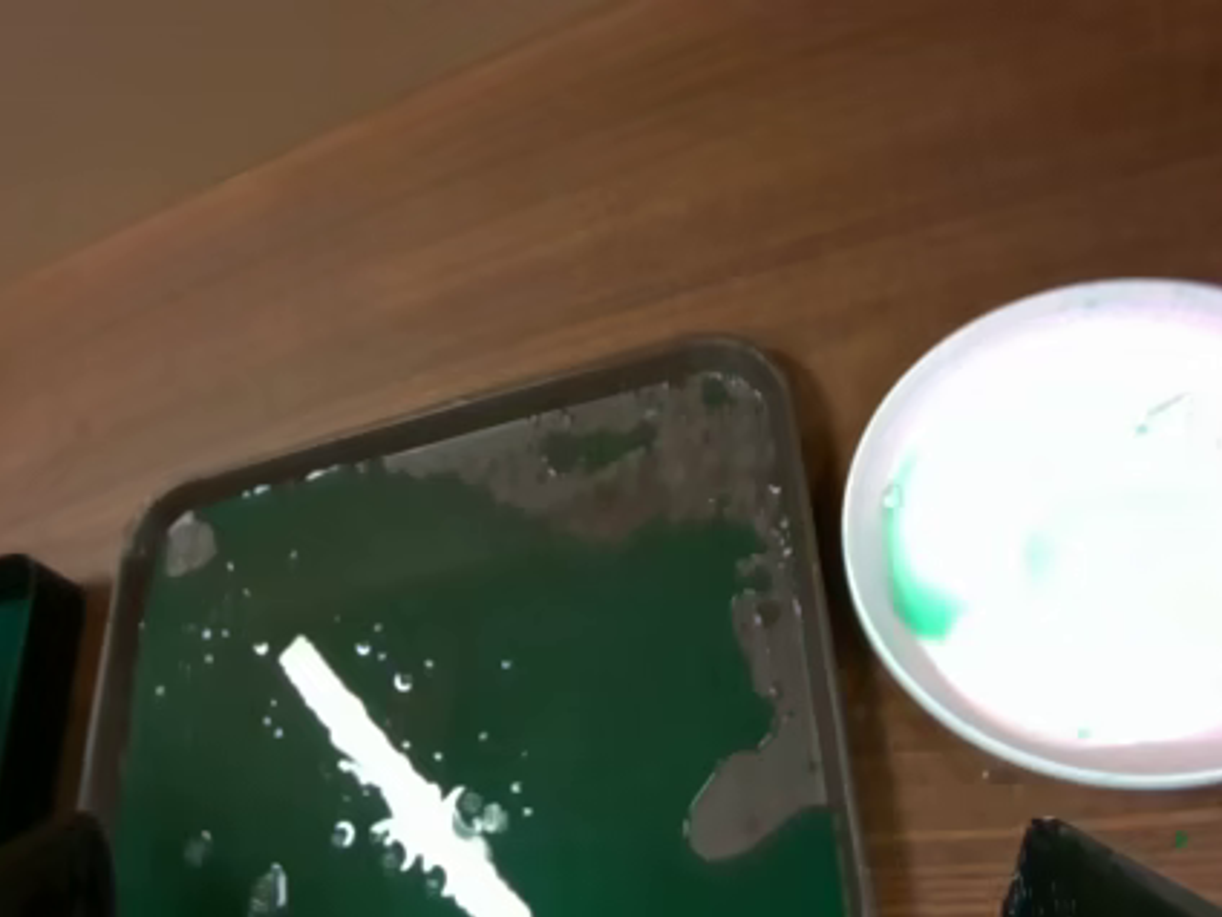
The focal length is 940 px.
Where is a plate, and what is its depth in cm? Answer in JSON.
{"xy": [1148, 534], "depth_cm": 34.6}
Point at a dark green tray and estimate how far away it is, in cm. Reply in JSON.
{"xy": [600, 635], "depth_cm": 42.6}
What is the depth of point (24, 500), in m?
0.650
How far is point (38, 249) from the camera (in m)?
0.741
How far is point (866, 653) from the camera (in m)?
0.376
